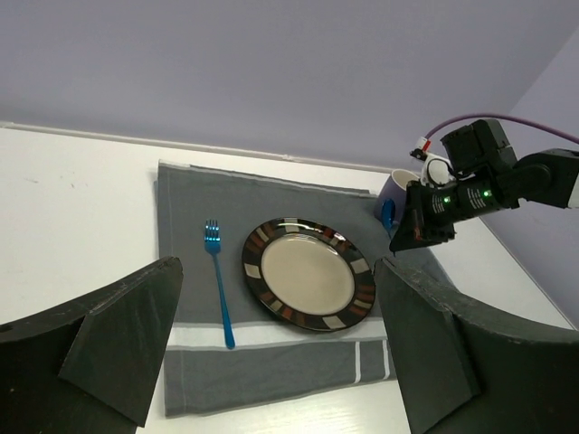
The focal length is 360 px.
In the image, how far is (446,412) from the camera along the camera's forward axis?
0.084m

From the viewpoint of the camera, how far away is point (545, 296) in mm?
752

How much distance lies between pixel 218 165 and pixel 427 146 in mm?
393

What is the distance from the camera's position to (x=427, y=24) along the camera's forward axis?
0.683 meters

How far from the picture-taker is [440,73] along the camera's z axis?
77.1 centimetres

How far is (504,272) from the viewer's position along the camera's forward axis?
76.4 cm

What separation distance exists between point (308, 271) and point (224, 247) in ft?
0.453

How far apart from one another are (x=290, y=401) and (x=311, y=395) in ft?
0.096

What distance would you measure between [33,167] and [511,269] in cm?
94.7

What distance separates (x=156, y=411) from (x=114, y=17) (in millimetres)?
566

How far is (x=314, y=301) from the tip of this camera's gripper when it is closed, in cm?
39.6

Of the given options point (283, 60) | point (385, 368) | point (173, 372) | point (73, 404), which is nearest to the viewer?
point (73, 404)

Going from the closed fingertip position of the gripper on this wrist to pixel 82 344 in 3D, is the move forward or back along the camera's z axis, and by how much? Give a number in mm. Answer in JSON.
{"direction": "back", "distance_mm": 68}

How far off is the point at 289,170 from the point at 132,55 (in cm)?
36.3

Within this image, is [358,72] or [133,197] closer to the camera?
[133,197]

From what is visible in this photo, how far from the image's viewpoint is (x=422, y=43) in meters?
0.711

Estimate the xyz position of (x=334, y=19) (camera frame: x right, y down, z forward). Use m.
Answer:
(0.076, -0.365, 0.632)

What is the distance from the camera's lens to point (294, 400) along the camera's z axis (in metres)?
0.426

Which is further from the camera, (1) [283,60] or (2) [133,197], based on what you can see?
(1) [283,60]

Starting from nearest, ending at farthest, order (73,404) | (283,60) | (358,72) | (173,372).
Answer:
(73,404)
(173,372)
(283,60)
(358,72)

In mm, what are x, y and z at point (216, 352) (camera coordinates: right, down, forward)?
(-93, 160, 434)

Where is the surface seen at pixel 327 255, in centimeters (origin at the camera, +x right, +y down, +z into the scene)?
(6.1, 5.7, 61.0)

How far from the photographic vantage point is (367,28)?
2.165 ft

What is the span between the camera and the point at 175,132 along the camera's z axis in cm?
71.5

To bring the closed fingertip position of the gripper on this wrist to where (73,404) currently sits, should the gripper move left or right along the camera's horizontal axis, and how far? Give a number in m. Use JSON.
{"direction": "left", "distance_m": 0.043}

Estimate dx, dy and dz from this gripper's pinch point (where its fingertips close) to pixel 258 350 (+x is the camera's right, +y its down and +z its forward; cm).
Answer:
(-3.8, 14.8, 30.3)
